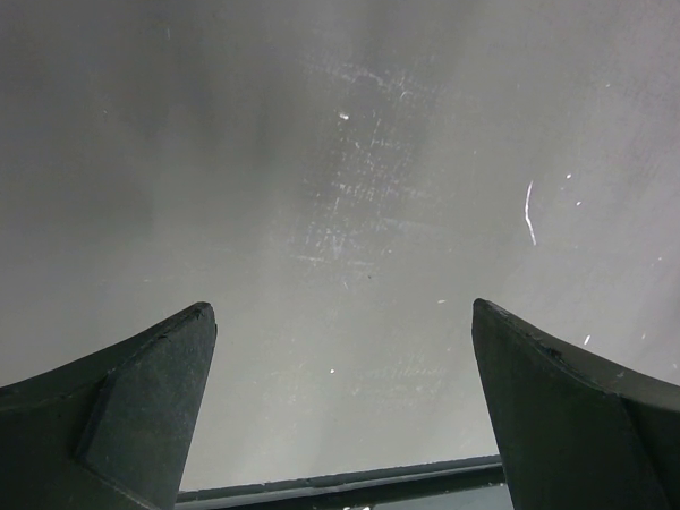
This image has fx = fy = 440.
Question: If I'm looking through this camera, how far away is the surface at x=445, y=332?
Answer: 25.8 cm

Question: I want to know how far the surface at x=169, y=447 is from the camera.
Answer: 11.1 cm

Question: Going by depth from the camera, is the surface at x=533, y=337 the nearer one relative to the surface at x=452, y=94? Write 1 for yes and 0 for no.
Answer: 1

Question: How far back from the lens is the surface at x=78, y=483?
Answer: 7.4 cm

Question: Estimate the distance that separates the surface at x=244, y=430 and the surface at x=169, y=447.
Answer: 14.3 cm

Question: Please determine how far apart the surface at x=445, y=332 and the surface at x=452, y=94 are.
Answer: 13.5 cm

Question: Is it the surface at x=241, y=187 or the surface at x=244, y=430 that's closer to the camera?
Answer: The surface at x=241, y=187

